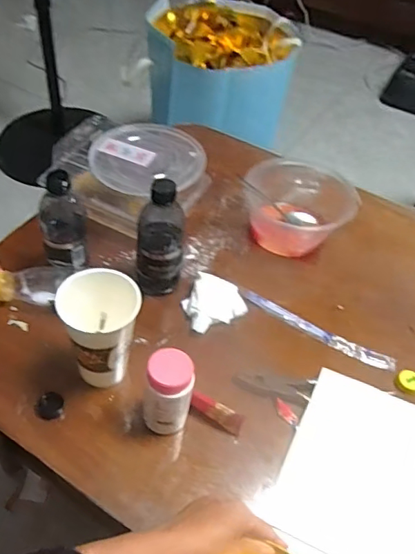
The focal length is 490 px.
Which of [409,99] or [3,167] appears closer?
[3,167]

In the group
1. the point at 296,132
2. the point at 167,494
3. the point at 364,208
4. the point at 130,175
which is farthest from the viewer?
the point at 296,132

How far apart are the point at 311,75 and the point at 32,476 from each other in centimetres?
189.6

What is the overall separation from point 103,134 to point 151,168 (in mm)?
96

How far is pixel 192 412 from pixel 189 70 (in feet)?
3.255

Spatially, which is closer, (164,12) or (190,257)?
(190,257)

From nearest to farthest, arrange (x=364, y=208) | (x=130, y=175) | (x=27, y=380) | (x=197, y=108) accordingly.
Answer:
(x=27, y=380) → (x=130, y=175) → (x=364, y=208) → (x=197, y=108)

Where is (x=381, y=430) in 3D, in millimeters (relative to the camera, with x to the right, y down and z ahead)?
(201, 180, 573)

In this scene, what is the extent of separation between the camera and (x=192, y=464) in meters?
0.530

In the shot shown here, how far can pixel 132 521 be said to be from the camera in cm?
48.2

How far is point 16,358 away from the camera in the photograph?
0.587 m

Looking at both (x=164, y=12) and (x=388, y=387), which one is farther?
(x=164, y=12)

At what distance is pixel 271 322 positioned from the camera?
26.71 inches

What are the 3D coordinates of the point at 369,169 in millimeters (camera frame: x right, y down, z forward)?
(508, -326, 1739)

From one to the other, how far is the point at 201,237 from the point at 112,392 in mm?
310

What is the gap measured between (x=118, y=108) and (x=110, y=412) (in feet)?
6.078

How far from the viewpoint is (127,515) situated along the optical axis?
48.2cm

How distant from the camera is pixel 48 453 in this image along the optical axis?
502mm

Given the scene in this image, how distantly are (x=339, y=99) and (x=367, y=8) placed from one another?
1.589 ft

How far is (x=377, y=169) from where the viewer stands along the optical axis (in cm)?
174.3

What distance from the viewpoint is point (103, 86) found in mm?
2145

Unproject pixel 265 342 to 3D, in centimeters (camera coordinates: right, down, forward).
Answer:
(7.5, 9.0, 65.3)

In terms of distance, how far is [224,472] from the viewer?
528mm
